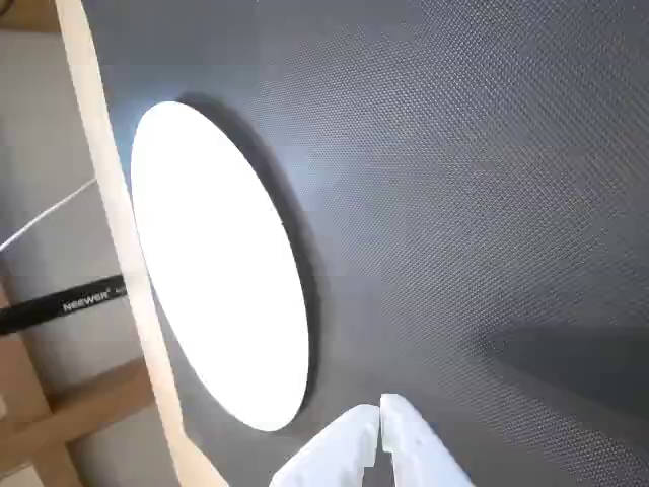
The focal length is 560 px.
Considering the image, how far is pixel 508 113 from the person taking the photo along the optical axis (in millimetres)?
117

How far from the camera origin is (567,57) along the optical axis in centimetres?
10.3

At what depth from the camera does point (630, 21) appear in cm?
9.1

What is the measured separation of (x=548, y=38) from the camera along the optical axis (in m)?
0.104

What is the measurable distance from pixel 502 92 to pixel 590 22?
0.091 feet

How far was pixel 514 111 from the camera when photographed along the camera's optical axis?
4.56 inches

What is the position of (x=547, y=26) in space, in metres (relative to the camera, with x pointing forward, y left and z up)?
(0.104, -0.038, 0.045)

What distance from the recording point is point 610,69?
97 millimetres

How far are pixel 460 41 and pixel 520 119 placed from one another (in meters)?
0.023

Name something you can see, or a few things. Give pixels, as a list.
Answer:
- plate (218, 264)

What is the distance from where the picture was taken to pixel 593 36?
0.319 feet

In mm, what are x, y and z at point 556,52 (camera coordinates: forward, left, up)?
(104, -40, 39)

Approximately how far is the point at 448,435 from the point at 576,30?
12.4cm

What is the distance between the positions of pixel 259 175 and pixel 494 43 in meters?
0.098

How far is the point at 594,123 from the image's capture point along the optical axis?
104 millimetres
